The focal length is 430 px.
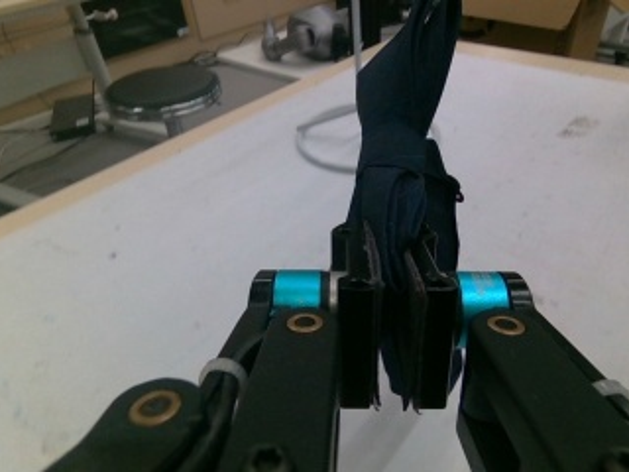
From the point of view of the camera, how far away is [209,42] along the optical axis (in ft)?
9.27

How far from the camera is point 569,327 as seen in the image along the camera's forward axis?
0.747 ft

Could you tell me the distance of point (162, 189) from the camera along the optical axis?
1.238 feet

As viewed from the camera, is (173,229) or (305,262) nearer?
(305,262)

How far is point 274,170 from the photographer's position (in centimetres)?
38.6

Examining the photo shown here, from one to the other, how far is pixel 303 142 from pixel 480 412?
36.8 cm

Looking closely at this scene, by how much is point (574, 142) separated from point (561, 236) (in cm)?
14.3

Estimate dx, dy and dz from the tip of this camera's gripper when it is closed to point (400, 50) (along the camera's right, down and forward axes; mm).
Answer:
(9, -63, 12)

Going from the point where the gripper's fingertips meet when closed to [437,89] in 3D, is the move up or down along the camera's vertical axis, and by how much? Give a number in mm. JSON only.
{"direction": "up", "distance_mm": 51}

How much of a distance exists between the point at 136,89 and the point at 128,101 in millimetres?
77

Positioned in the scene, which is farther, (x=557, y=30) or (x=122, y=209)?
(x=557, y=30)

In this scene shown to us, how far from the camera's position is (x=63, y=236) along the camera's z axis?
1.104 ft

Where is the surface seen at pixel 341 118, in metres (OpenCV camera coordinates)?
(0.029, -0.124, 0.454)

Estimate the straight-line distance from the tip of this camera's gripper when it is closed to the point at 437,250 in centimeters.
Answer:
2.7

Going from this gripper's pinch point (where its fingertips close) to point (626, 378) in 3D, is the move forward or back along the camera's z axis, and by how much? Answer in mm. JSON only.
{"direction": "forward", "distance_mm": 89}

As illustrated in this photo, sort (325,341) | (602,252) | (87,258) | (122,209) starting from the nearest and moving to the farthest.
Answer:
1. (325,341)
2. (602,252)
3. (87,258)
4. (122,209)

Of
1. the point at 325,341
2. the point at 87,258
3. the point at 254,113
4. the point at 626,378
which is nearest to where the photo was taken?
the point at 325,341

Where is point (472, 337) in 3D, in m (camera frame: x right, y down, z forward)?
(0.026, 0.017, 0.069)

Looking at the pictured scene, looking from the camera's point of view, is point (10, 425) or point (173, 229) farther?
point (173, 229)

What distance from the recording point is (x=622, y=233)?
0.923 feet

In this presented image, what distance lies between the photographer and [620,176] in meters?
0.33

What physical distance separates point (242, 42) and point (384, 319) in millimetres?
3208

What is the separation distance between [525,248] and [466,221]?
45 mm

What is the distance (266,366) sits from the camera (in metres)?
0.06

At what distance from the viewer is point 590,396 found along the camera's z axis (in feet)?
0.17

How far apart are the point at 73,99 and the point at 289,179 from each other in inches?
92.32

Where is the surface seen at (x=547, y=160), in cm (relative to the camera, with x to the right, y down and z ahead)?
(20.2, -6.6, 35.7)
